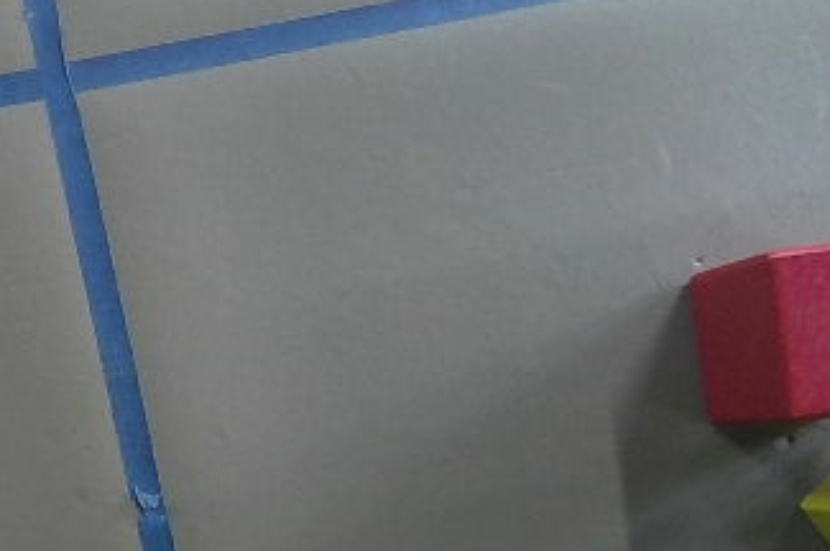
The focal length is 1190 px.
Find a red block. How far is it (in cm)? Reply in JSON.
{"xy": [821, 330], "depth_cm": 33.4}
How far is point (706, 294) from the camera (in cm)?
37.3
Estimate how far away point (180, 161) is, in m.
0.369
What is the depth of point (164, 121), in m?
0.369
